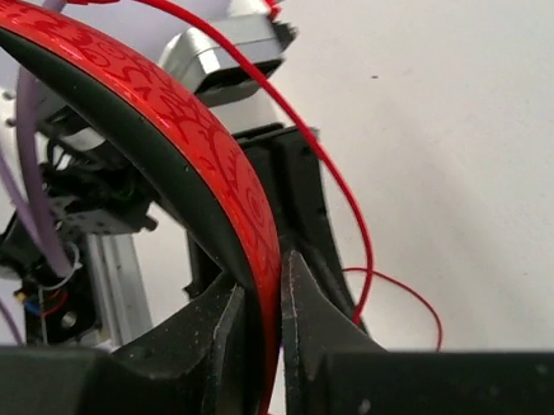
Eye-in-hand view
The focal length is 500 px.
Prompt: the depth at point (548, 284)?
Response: 45.5 centimetres

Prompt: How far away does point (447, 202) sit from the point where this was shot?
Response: 52.9 centimetres

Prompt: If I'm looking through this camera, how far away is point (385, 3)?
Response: 71.3 centimetres

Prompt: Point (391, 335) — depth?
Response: 47.9 centimetres

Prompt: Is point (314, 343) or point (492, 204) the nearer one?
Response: Point (314, 343)

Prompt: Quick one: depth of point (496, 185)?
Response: 52.1 centimetres

